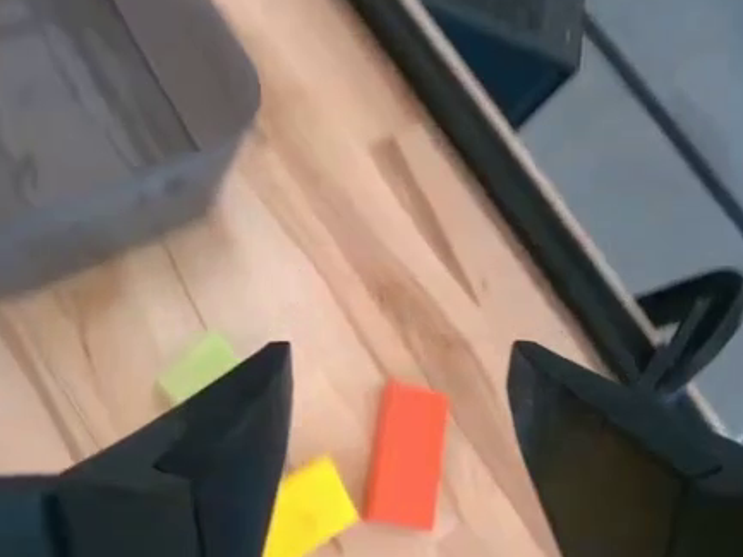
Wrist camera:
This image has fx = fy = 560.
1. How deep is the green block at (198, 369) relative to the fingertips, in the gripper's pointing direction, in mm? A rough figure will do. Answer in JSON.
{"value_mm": 113}
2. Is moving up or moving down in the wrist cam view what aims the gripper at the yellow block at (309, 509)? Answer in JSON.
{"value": "down"}
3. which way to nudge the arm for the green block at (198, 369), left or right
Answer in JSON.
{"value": "left"}
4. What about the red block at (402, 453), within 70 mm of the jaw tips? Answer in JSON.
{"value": false}
